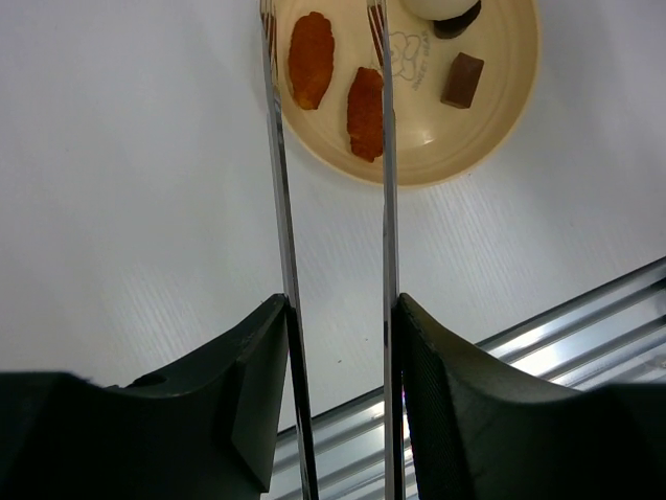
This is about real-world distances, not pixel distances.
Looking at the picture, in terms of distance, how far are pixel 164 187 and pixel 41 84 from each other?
11.6cm

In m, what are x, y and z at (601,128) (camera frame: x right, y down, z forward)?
(0.215, -0.097, 0.321)

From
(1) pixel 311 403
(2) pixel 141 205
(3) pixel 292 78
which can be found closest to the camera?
(3) pixel 292 78

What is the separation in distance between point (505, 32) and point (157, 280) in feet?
1.066

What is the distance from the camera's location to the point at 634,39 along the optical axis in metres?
0.315

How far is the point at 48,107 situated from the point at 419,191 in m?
0.287

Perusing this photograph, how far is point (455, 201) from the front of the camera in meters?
0.322

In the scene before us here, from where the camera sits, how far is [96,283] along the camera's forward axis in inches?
12.52

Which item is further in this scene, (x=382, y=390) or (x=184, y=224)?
(x=382, y=390)

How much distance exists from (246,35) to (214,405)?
30.4cm

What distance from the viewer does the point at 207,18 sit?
11.86 inches

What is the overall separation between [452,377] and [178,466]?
1.89 inches

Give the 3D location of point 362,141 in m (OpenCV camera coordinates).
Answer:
(0.021, -0.079, 0.298)

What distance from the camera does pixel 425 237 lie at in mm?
325

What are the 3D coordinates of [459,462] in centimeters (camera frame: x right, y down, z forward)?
(2.1, 3.5, 6.7)

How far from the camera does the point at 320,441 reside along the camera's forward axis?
33.8 cm

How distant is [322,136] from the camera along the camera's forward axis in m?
0.305

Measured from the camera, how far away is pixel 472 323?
33.4cm

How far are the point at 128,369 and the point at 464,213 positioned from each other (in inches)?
11.66

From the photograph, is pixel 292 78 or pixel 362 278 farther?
pixel 362 278

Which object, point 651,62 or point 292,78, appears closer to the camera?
point 292,78

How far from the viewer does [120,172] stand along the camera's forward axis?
310mm

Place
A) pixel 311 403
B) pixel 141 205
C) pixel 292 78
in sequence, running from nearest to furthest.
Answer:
pixel 292 78, pixel 141 205, pixel 311 403
